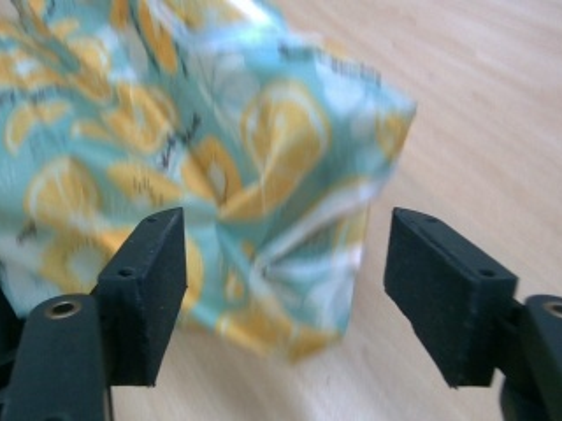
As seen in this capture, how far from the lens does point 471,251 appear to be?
8.0 centimetres

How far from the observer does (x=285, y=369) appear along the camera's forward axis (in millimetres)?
185

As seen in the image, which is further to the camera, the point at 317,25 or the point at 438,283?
the point at 317,25

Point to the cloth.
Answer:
[148,132]

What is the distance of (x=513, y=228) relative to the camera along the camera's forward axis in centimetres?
24.5

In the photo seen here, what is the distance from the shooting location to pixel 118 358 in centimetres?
7.0

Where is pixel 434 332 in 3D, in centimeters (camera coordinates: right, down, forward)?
(3.2, 2.6, 8.3)

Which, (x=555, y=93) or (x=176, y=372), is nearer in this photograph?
(x=176, y=372)

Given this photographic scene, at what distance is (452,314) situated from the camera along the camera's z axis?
0.253 feet

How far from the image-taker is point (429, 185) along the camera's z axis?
263mm

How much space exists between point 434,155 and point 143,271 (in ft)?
0.842

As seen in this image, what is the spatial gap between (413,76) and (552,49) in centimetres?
14.8

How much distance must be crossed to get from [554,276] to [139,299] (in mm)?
241

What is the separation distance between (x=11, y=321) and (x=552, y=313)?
0.319m

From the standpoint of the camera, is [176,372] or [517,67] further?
[517,67]

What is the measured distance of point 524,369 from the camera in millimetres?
68

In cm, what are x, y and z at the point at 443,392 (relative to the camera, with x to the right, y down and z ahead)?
(7.6, 8.5, 18.4)

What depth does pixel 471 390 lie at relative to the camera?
0.607ft
